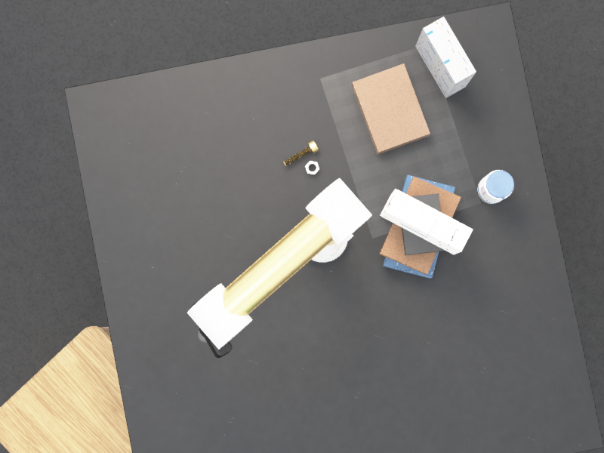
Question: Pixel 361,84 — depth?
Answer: Around 330 cm.

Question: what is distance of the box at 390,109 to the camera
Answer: Around 330 cm.

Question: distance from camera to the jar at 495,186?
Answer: Around 318 cm.

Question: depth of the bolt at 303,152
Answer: Around 332 cm.

